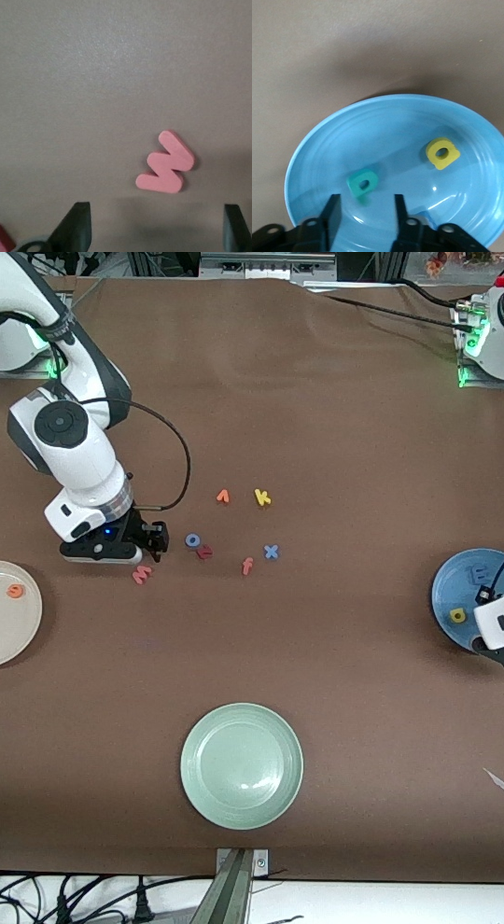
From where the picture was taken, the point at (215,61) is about 6.7 in away.
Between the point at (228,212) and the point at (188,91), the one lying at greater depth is the point at (188,91).
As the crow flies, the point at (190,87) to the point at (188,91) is 0.1 in.
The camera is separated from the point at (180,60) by 6.9 in.
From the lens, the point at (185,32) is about 6.8 in away.
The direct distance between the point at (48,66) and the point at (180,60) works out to 3.2 in.
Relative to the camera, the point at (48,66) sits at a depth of 7.9 in.
